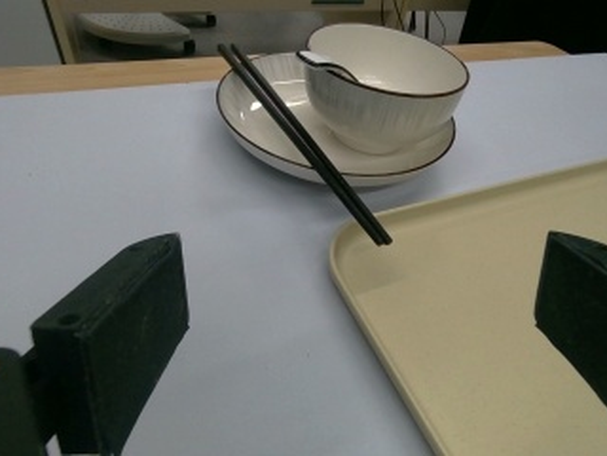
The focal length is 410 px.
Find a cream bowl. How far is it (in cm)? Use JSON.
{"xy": [384, 111], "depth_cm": 25.2}
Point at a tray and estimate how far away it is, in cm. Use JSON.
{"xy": [441, 289], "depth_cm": 23.4}
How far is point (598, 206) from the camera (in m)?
0.314
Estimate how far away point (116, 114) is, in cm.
31.5
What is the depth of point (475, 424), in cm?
18.2
